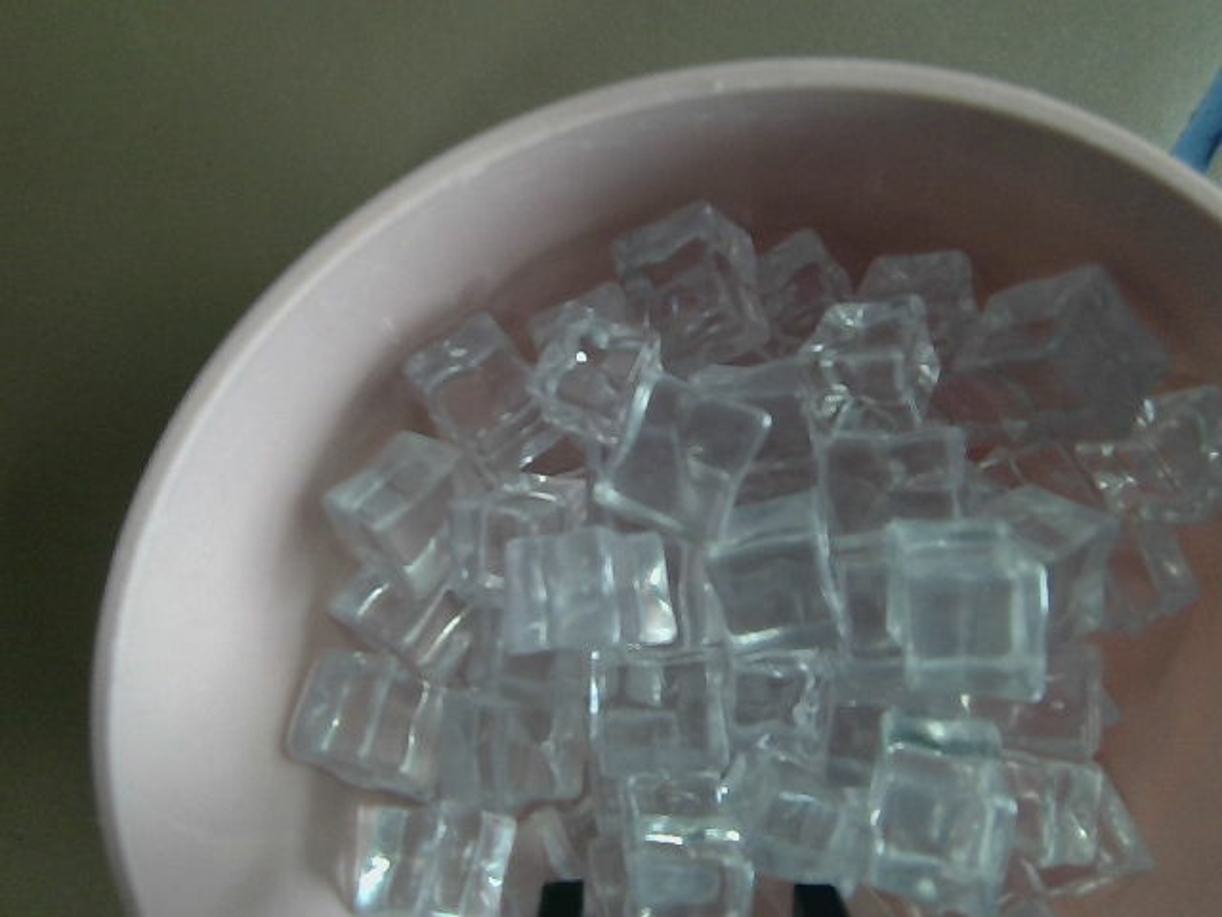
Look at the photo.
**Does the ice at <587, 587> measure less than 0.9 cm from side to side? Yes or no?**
no

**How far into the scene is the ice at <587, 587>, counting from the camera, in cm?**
About 15.0 cm.

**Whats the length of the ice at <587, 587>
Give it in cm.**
Roughly 2.8 cm.

